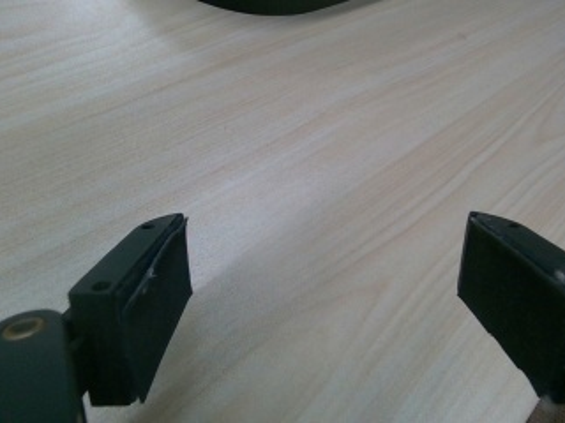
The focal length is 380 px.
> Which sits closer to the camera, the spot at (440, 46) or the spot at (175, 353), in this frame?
The spot at (175, 353)
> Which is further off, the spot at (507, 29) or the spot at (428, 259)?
The spot at (507, 29)
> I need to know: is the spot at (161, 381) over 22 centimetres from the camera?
No
